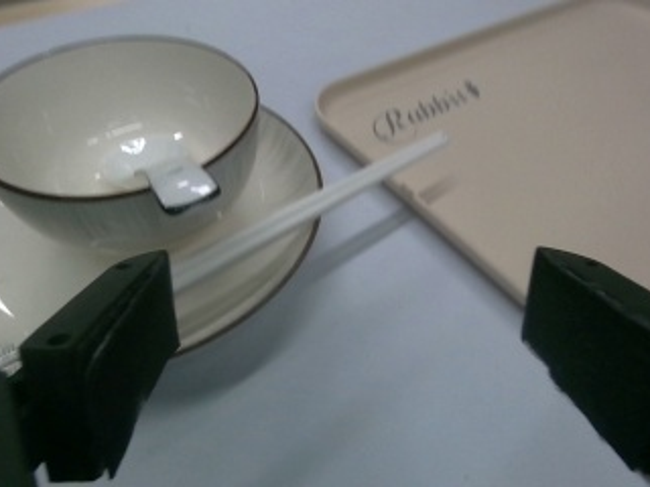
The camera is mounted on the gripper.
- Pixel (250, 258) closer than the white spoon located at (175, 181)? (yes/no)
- no
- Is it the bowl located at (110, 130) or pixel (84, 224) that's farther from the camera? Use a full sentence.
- Between pixel (84, 224) and the bowl located at (110, 130), the one that lies farther from the camera is the bowl located at (110, 130).
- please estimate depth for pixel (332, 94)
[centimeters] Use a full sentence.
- The depth of pixel (332, 94) is 30.2 centimeters.
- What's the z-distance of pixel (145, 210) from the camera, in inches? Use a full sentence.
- In this image, the depth of pixel (145, 210) is roughly 5.9 inches.
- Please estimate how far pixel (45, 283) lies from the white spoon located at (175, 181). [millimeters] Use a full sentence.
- The distance separating pixel (45, 283) and the white spoon located at (175, 181) is roughly 113 millimeters.
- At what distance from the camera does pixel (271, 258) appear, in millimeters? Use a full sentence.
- Measured from the camera, pixel (271, 258) is 206 millimeters away.
